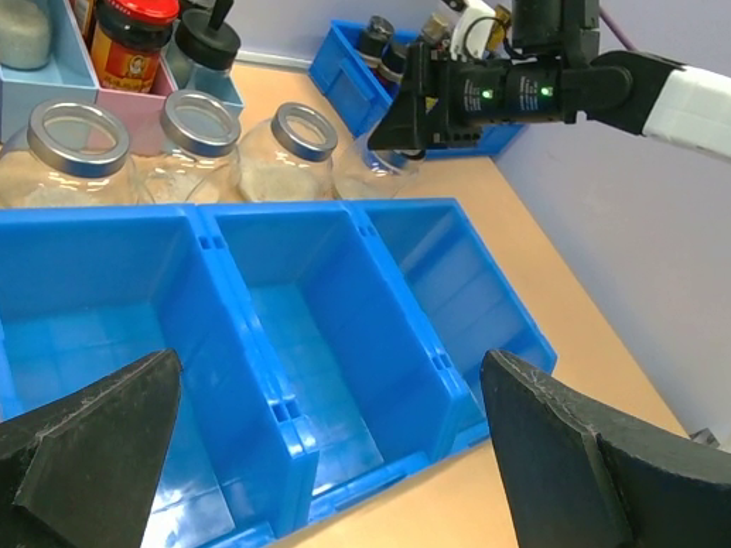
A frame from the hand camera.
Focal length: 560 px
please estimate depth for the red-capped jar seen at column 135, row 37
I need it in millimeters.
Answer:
About 481 millimeters
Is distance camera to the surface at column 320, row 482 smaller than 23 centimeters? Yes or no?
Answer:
No
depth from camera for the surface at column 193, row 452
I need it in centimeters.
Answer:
About 40.6 centimeters
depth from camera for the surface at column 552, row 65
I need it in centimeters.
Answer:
About 49.2 centimeters
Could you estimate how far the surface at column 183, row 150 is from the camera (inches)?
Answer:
About 18.5 inches
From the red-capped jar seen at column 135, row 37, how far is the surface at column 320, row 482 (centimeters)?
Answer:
About 41.2 centimeters
